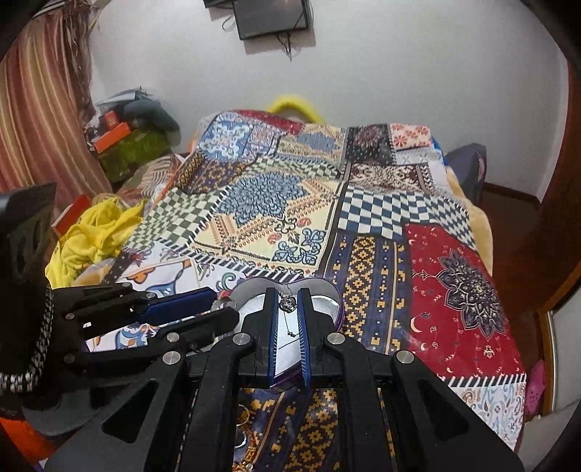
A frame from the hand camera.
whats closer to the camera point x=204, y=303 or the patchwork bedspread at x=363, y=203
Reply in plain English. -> Between the patchwork bedspread at x=363, y=203 and point x=204, y=303, the nearer to the camera turns out to be point x=204, y=303.
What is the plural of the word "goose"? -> Geese
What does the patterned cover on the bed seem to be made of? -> It seems to be made of printed fabric.
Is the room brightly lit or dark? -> Brightly lit
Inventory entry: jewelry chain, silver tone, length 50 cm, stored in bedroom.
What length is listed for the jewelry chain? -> 50 cm
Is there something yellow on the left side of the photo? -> Yes, a yellow cloth-like item
